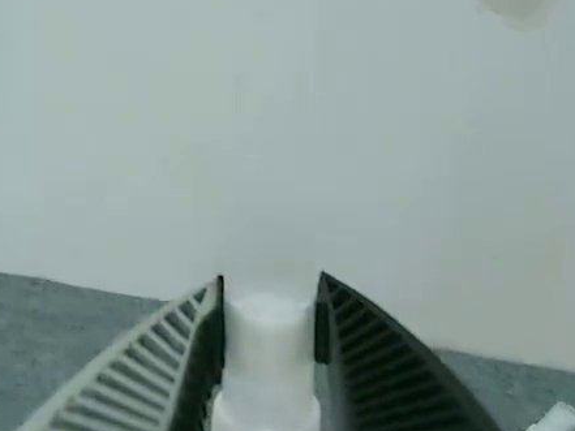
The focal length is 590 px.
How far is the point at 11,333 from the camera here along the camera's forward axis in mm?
475

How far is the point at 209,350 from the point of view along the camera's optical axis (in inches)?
4.60

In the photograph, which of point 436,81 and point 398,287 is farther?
point 398,287

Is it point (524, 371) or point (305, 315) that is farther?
point (524, 371)

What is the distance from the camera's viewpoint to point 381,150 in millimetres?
493

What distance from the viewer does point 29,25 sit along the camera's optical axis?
0.42m

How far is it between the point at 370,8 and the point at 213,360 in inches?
14.40

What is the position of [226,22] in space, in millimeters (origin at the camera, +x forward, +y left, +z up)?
(430, 45, 142)

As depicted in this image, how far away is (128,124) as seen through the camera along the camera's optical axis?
467 millimetres

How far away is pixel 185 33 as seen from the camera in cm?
43.2

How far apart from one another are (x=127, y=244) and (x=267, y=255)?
12.7 centimetres

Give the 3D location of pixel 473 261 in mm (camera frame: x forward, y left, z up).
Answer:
(565, -179, -44)

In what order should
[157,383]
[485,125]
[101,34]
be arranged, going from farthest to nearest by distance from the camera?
[485,125]
[101,34]
[157,383]

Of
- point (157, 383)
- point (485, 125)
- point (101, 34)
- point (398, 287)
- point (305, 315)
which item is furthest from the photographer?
point (398, 287)

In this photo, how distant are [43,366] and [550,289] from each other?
0.47 meters

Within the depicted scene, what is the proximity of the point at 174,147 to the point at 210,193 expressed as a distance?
52 millimetres

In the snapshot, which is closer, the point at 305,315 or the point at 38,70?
the point at 305,315

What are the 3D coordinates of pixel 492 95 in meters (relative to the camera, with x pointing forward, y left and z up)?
(0.471, -0.165, 0.097)

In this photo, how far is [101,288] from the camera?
0.55m

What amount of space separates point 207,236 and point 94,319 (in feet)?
0.39

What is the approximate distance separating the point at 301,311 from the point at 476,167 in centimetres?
41.1

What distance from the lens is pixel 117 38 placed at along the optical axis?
0.43 meters

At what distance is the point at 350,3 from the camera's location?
1.398 ft
